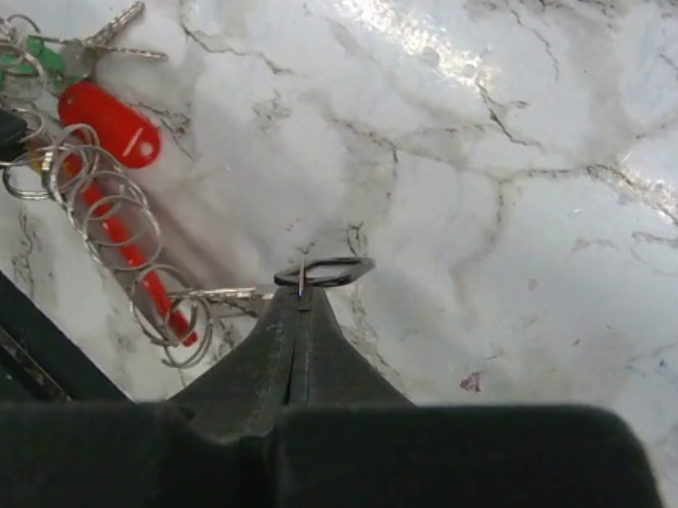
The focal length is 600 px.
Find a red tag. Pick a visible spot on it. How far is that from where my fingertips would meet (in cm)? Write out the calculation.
Where the fingertips would meet: at (301, 302), depth ≈ 14.9 cm
Red tag: at (127, 135), depth ≈ 25.0 cm
Forward = object depth − fingertip depth = 25.0 − 14.9 = 10.1 cm
Right of the fingertips ≈ -7.7 cm
Down from the fingertips ≈ -5.6 cm
Total distance = √(forward² + right² + down²) = √(10.1² + (-7.7)² + (-5.6)²) = 13.9 cm
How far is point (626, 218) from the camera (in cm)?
20.4
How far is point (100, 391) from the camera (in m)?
0.276
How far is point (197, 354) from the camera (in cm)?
25.7
